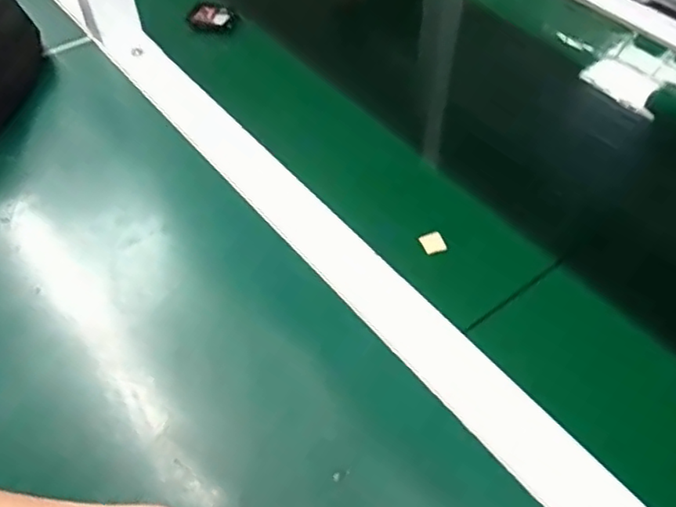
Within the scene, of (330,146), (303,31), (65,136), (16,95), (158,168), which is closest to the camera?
(16,95)

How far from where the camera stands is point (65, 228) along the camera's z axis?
2.524ft

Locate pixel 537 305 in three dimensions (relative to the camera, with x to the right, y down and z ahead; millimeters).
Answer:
(210, 55, 636)

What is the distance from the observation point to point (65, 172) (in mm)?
734

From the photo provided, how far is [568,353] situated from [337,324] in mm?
384

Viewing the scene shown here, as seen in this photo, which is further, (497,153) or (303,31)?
(303,31)

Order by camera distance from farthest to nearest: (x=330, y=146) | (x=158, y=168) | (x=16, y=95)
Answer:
1. (x=158, y=168)
2. (x=330, y=146)
3. (x=16, y=95)

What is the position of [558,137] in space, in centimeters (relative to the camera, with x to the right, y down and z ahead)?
(32.3, -16.8, 89.5)

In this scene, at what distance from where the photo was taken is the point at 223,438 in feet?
2.971

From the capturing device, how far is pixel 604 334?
1.939 feet

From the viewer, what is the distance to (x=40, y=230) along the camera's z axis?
751mm

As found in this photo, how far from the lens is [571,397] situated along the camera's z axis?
59.1cm

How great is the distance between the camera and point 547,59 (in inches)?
34.87

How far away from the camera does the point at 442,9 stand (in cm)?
84.7

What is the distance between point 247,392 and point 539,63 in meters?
0.641

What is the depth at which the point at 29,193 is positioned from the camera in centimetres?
72.1

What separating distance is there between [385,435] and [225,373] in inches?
9.86

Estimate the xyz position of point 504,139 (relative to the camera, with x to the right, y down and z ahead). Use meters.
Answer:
(0.253, -0.170, 0.931)

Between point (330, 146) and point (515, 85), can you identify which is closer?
point (330, 146)

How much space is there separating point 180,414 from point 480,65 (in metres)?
0.675

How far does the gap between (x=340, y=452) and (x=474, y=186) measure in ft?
1.495

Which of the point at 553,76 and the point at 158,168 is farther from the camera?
the point at 553,76

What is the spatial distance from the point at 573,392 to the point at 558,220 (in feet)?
1.208
